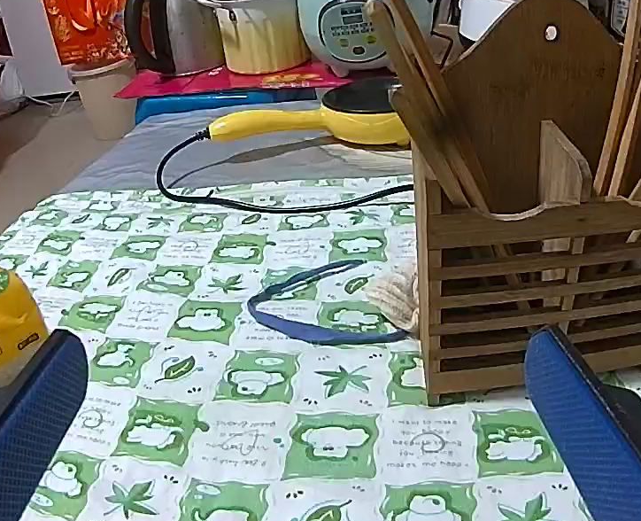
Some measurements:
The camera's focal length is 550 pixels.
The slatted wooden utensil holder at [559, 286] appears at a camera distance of 24.1 centimetres.
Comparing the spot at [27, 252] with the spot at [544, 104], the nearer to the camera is the spot at [544, 104].
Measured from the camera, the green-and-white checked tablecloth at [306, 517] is 23.3 centimetres away.
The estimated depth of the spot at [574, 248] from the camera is 22.9 centimetres.
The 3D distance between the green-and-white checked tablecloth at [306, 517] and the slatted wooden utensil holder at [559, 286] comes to 15.8 centimetres.
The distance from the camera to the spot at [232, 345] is 33.8 centimetres.
